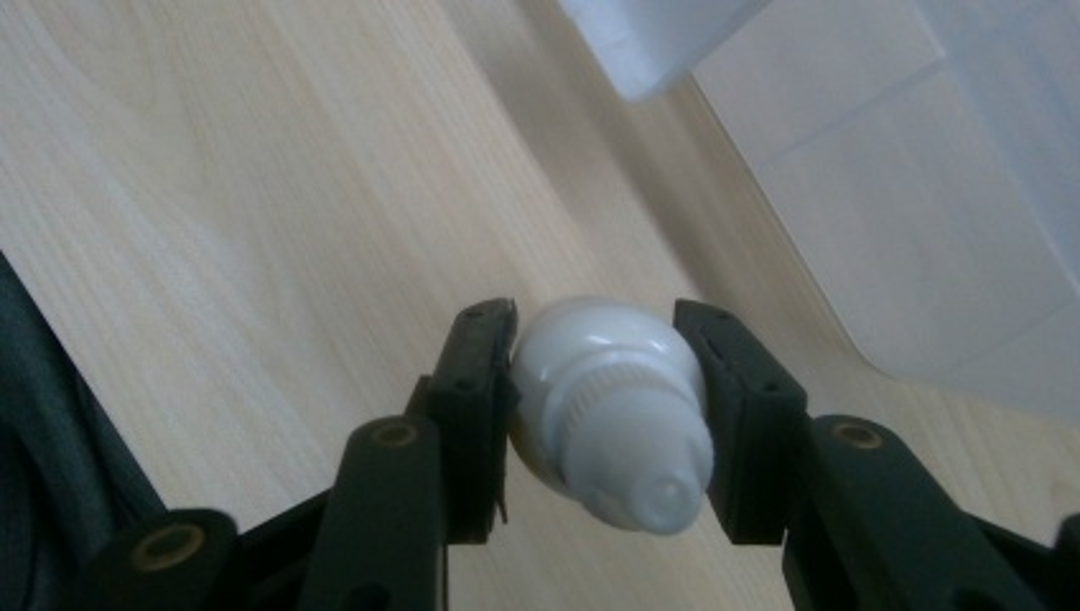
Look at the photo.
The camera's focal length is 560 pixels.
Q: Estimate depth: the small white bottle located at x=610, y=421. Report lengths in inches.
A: I'd say 2.7 in.
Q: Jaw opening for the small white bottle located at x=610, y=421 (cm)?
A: It's about 2.8 cm across.
